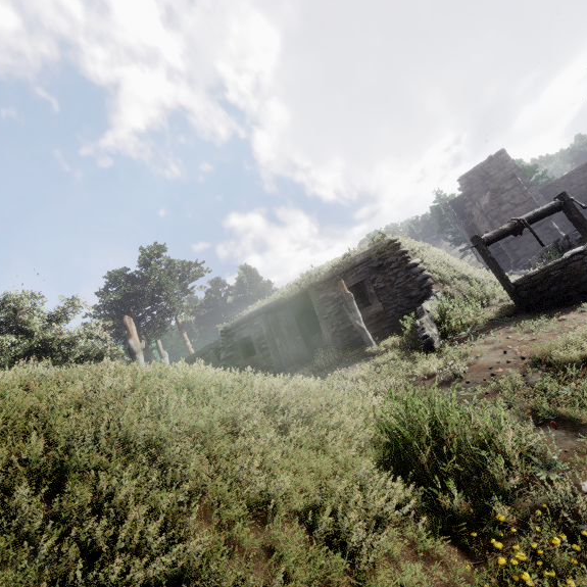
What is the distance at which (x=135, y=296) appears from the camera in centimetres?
2988

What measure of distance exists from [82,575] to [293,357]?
1167 cm

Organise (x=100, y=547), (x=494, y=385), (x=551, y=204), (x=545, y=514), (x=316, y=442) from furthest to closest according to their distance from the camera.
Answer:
(x=551, y=204), (x=494, y=385), (x=316, y=442), (x=545, y=514), (x=100, y=547)

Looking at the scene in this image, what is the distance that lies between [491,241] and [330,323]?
574 centimetres

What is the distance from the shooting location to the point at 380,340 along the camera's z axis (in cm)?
944

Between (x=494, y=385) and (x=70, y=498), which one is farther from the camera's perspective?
(x=494, y=385)

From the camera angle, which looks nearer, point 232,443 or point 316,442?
point 232,443

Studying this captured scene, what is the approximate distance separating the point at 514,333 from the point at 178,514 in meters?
6.05

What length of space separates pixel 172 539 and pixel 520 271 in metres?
22.0

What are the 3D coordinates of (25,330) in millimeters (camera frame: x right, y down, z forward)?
(-9863, 1364, 11783)

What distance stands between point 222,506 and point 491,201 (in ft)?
85.8

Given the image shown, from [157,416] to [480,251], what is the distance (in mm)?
7516

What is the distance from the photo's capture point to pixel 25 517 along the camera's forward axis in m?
1.44

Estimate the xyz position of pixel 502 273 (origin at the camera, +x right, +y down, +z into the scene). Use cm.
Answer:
(448, -43, 711)

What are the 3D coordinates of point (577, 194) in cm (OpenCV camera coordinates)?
(2319, -807, 2719)

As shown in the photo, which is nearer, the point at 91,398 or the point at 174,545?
the point at 174,545

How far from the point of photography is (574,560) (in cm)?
194

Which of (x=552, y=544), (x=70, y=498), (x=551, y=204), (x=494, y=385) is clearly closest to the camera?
(x=70, y=498)

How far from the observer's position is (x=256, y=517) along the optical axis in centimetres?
204

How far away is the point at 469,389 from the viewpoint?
14.8ft

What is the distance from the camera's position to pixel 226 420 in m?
2.64

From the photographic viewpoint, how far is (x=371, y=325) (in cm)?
1076

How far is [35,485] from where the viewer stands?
161 cm
